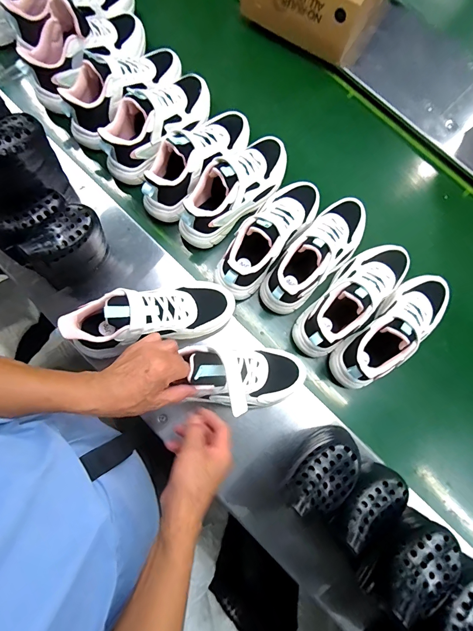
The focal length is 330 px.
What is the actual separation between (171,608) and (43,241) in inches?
18.67

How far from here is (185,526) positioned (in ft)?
1.163

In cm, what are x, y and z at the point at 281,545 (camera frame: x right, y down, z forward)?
(7.5, 38.2, 54.2)

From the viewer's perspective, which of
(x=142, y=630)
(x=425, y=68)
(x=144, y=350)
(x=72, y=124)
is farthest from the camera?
(x=425, y=68)

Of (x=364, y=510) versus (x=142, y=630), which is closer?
(x=142, y=630)

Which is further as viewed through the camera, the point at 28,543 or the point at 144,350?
the point at 144,350

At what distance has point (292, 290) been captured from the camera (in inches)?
21.17

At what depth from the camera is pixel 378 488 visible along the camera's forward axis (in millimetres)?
464

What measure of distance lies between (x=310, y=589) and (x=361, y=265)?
554 millimetres

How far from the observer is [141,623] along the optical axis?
315mm

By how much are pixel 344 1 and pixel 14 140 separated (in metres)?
0.634

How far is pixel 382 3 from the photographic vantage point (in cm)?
73.7

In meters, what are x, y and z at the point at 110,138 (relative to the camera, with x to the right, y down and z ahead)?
(-0.219, -0.308, 0.567)

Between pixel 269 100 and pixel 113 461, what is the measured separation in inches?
30.83

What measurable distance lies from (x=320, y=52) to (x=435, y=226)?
45.3 centimetres

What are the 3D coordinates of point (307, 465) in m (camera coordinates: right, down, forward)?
(0.097, 0.204, 0.445)

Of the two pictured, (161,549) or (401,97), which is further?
(401,97)

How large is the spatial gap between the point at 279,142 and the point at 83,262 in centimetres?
43.7

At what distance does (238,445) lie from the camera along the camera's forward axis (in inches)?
21.84

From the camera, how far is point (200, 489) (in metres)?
0.368

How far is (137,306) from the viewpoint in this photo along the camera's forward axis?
1.588ft

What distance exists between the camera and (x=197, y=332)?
55.5 cm

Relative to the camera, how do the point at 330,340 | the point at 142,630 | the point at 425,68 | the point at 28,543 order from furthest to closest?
the point at 425,68 → the point at 330,340 → the point at 142,630 → the point at 28,543
